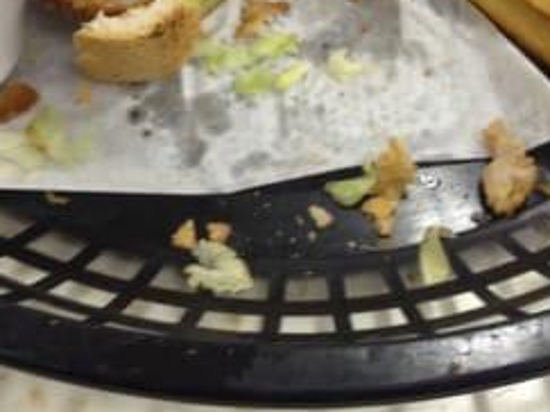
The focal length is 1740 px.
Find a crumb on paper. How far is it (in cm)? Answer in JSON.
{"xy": [508, 170], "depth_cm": 35.3}
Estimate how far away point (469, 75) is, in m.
0.376
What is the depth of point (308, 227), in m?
0.349
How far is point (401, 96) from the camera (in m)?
0.373
